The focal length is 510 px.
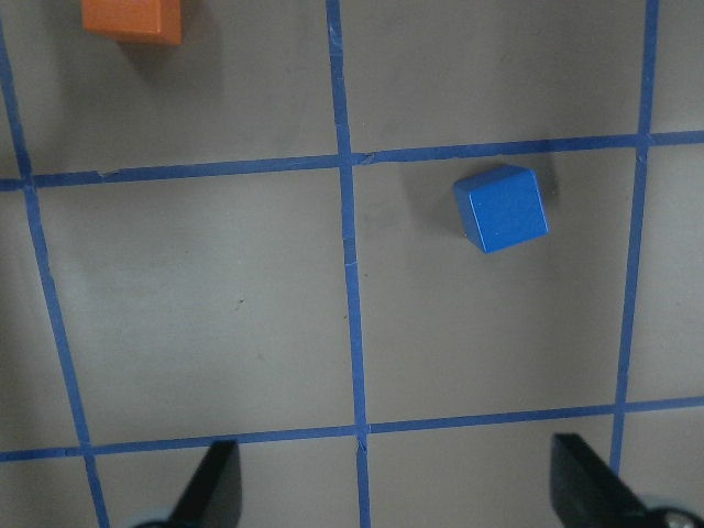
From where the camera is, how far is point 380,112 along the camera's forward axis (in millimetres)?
390

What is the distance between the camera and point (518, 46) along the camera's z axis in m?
0.382

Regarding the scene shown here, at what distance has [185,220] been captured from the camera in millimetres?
405

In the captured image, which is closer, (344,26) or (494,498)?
(344,26)

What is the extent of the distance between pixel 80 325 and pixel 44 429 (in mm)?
108

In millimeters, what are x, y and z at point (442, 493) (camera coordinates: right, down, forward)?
(83, 216, 482)

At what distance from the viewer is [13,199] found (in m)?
0.395

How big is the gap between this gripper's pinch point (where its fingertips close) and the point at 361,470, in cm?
33.9

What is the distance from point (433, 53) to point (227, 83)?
0.509 feet

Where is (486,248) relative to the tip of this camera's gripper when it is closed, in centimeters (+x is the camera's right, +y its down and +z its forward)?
(8.3, -6.9, 20.8)

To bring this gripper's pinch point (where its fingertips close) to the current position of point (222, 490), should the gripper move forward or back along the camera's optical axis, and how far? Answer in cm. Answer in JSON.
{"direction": "back", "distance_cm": 3.3}

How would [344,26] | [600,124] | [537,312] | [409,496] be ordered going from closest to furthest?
1. [344,26]
2. [600,124]
3. [537,312]
4. [409,496]

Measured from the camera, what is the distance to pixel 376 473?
474 mm

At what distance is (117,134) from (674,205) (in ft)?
1.462

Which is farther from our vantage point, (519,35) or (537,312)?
(537,312)

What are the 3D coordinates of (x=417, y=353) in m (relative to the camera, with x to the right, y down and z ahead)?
(0.055, 0.078, 0.443)

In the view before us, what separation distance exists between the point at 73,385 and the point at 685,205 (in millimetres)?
536

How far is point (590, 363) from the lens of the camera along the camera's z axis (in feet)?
1.486

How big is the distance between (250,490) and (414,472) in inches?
6.00

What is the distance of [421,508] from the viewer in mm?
486

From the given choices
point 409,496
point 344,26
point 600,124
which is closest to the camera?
point 344,26

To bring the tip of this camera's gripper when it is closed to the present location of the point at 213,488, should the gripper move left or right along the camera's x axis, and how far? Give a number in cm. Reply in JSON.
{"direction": "left", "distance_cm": 4.5}

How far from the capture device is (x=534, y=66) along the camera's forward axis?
386 mm

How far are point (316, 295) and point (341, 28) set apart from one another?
0.206 metres

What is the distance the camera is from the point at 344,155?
15.63 inches

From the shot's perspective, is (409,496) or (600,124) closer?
(600,124)

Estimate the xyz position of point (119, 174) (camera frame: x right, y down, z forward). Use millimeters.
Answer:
(-181, -69, 393)
